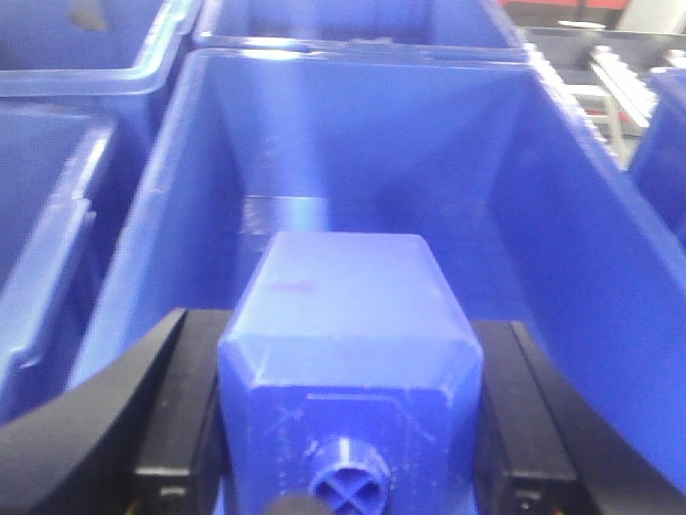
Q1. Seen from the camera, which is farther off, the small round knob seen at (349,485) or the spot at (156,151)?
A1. The spot at (156,151)

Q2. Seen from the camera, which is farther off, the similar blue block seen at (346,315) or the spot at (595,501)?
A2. The similar blue block seen at (346,315)

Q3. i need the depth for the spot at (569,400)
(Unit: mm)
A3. 88 mm

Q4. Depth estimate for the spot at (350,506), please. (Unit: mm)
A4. 84 mm

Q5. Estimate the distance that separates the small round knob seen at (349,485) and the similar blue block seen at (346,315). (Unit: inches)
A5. 1.0 in

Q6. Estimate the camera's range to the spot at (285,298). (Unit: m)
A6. 0.100 m

